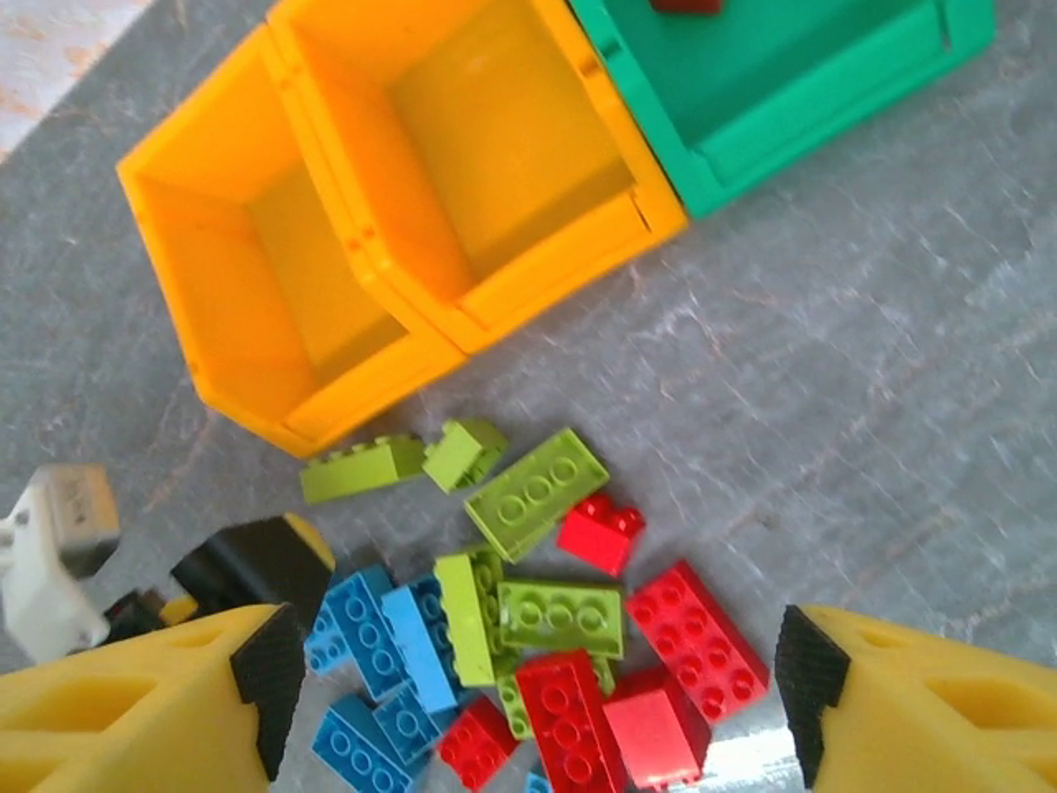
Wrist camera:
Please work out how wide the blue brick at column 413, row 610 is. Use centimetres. 2.5 centimetres
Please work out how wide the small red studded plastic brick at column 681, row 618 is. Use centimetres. 3.5 centimetres
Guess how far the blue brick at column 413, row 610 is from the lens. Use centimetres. 32.9 centimetres
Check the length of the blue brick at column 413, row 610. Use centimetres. 6.4 centimetres
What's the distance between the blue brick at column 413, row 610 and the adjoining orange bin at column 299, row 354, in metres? 0.164 metres
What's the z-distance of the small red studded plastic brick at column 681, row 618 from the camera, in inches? 11.3 inches
